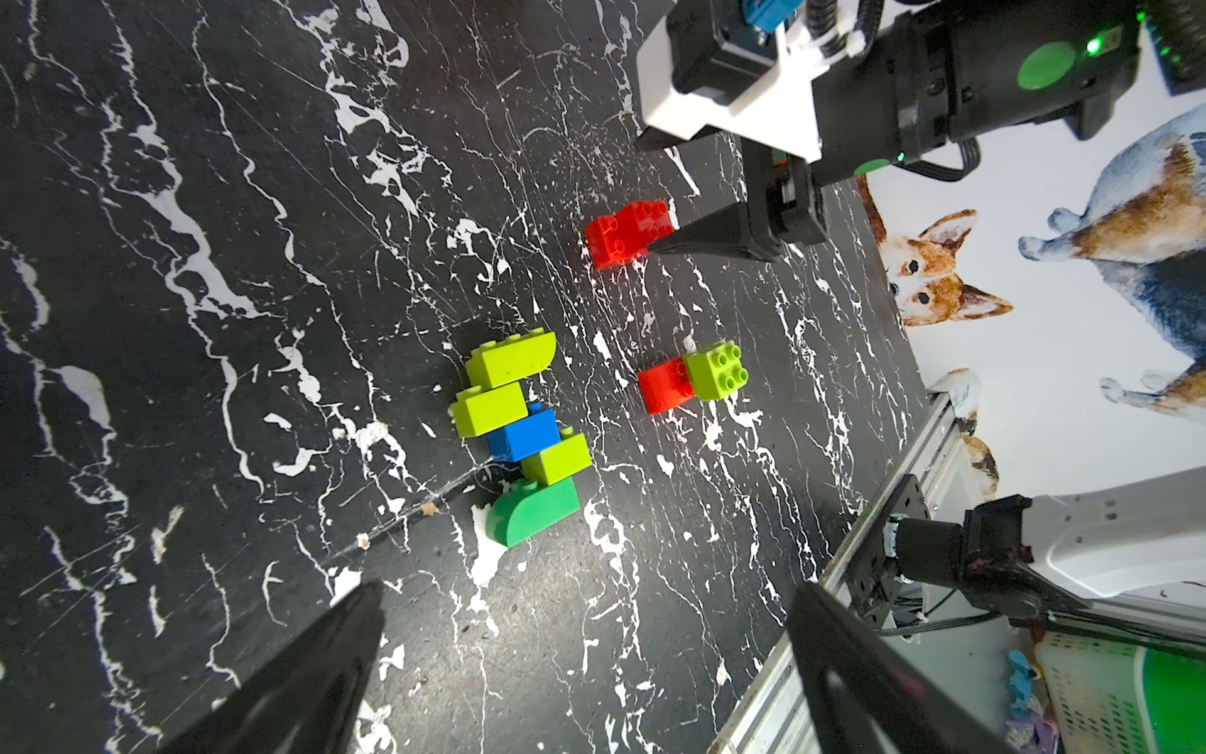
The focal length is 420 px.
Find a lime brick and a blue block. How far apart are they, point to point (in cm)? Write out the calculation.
Lime brick: at (512, 359), depth ≈ 23.1 cm
Blue block: at (529, 435), depth ≈ 23.1 cm
Gap across the image ≈ 4.0 cm
Depth gap = 23.1 - 23.1 = 0.0 cm
Total distance = √(gap across the image² + depth gap²) = √(4.0² + 0.0²) = 4.0 cm
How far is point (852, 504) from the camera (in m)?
0.458
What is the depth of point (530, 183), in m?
0.291
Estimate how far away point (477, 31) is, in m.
0.285
